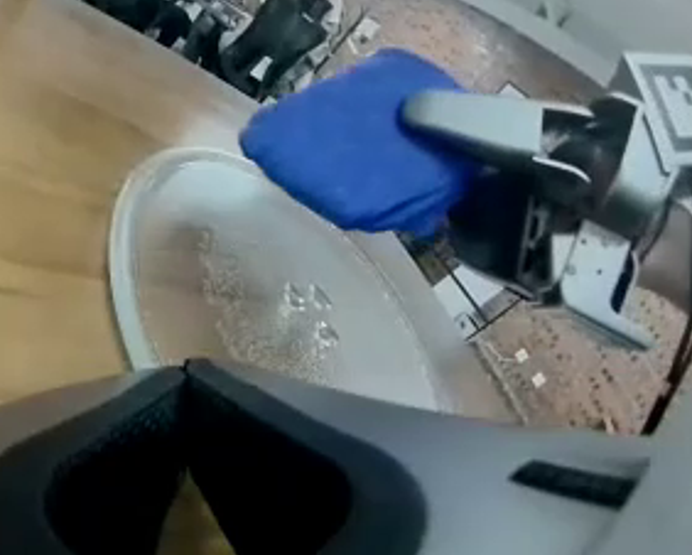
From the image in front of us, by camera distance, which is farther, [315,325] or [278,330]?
[315,325]

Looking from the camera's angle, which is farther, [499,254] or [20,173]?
[499,254]

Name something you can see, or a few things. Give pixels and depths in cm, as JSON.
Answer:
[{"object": "cloth", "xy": [352, 141], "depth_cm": 19.5}]

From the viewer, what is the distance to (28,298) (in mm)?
89

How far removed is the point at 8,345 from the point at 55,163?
9.4cm

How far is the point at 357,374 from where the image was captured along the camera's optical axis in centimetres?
22.4

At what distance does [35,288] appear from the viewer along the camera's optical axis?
93 mm

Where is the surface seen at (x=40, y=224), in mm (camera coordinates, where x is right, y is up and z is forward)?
(-111, 15, 104)

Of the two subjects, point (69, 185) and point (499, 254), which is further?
point (499, 254)

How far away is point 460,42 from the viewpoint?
3599 millimetres

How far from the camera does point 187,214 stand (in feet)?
0.589

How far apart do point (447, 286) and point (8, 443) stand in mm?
3524

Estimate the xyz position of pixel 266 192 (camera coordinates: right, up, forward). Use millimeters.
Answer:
(-58, 63, 274)

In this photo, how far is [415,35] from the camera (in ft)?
12.373

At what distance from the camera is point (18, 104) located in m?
0.118

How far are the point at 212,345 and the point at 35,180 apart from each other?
10.3cm

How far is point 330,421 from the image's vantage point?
0.276 feet

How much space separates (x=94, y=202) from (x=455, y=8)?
183.40 inches
